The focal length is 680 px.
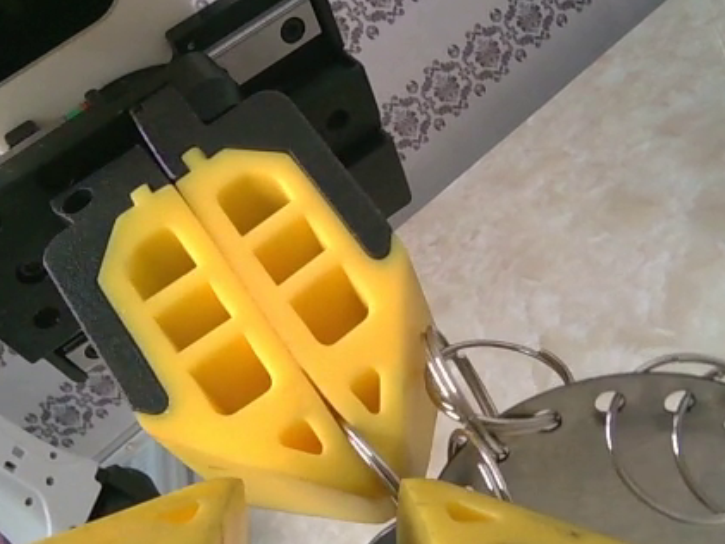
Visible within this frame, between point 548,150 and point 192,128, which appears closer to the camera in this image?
point 192,128

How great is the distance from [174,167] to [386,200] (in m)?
0.07

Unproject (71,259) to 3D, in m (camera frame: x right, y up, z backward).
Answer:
(-0.050, 0.002, -0.114)

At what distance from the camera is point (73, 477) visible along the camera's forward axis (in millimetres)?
465

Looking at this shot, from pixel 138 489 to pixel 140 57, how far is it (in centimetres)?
43.3

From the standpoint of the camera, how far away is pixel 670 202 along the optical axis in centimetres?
54.0

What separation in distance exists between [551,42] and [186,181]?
75.3 centimetres

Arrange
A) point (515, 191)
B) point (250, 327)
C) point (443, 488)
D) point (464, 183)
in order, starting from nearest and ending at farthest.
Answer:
point (443, 488) → point (250, 327) → point (515, 191) → point (464, 183)

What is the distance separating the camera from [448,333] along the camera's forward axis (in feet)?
1.95

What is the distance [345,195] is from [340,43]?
59 mm

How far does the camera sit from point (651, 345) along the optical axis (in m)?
0.46

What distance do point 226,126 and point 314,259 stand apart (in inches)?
1.15

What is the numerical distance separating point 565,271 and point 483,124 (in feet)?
0.98

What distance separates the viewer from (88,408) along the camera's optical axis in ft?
2.65

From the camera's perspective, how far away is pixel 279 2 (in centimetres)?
14.7

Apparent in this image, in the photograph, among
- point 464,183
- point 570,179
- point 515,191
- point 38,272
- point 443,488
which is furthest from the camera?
point 464,183

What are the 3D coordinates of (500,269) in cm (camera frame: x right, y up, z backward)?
(12.2, 0.3, -61.1)

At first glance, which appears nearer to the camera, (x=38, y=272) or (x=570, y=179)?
(x=38, y=272)

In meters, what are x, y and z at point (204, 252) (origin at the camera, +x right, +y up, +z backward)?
(-0.026, 0.003, -0.112)

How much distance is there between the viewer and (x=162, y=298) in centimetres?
11.0

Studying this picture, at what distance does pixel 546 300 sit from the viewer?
552 millimetres

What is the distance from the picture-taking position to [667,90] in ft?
2.10
